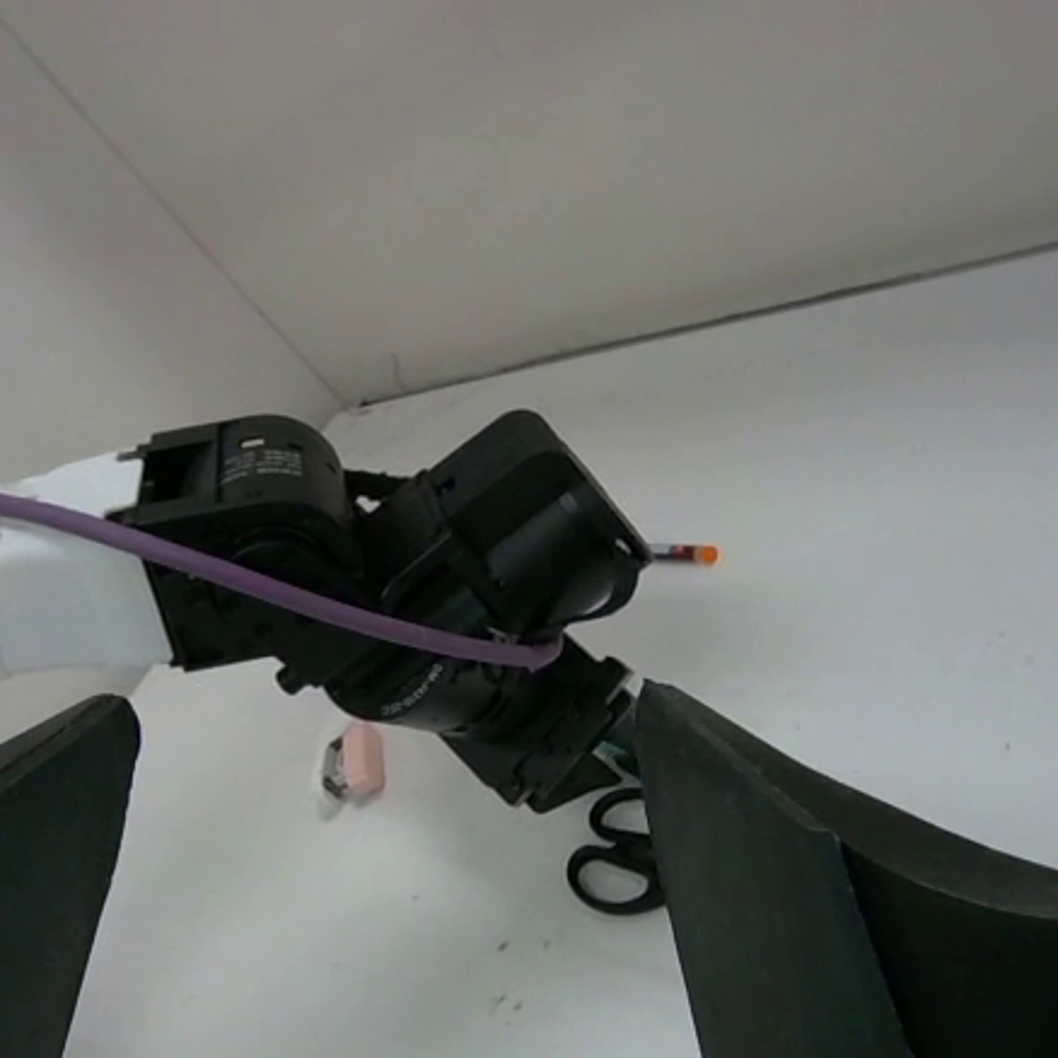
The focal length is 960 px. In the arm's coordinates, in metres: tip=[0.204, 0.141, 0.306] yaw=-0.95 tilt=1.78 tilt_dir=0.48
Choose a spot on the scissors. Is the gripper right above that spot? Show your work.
Scissors: pixel (624, 851)
Spot straight below the gripper: below the image
Offset right in the image ≈ -0.065 m
Offset up in the image ≈ 0.189 m
Image right, in the arm's axes = (cos(yaw), sin(yaw)) = (cos(-0.95), sin(-0.95)) = (0.582, -0.813)
Image up, in the arm's axes = (-sin(yaw), cos(yaw)) = (0.813, 0.582)
Move = offset right · image right + offset up · image up = -0.065 · (0.582, -0.813) + 0.189 · (0.813, 0.582) = (0.116, 0.163) m
Target = tip + move = (0.204, 0.141) + (0.116, 0.163) = (0.320, 0.304) m
Distance to move = √(0.116² + 0.163²) = 0.200 m
Lined up (within 0.02 m)? 0.200 ≥ 0.02, so no
